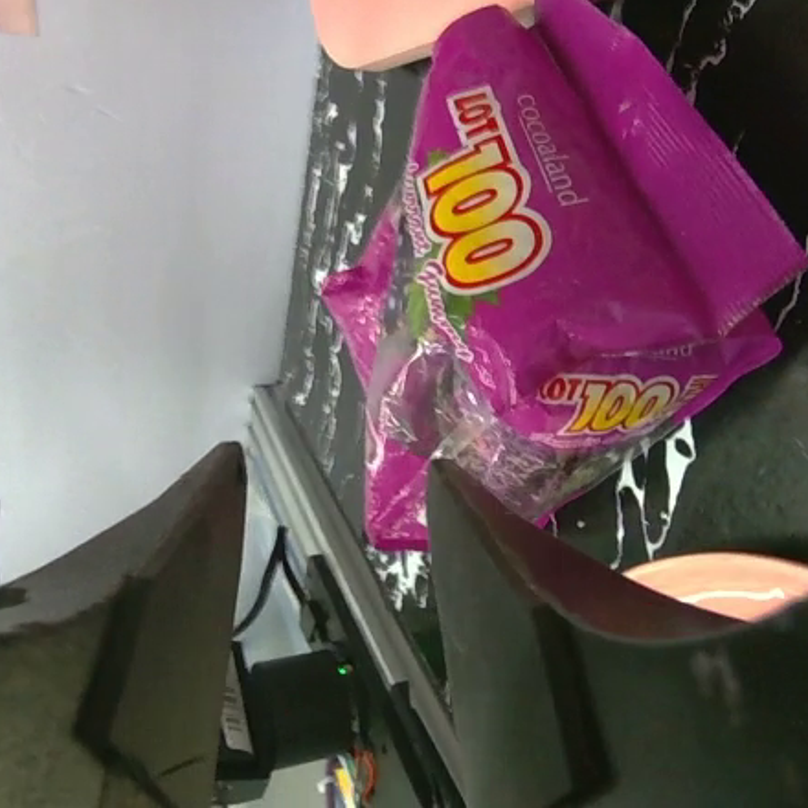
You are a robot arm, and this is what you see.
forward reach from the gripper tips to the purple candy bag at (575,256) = 0.05 meters
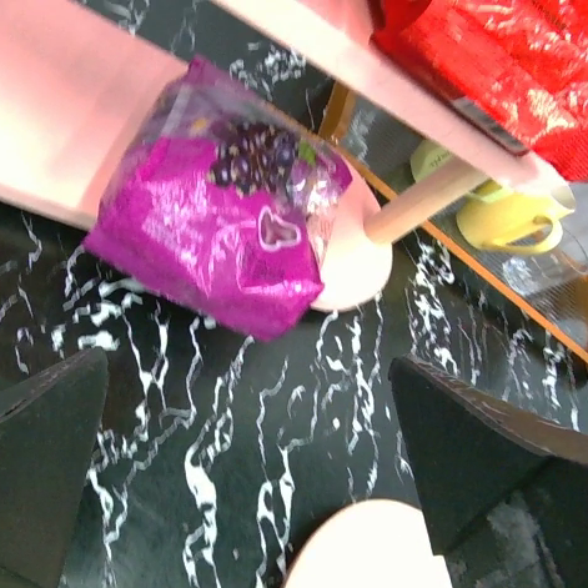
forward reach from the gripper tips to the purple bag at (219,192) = 0.13 meters
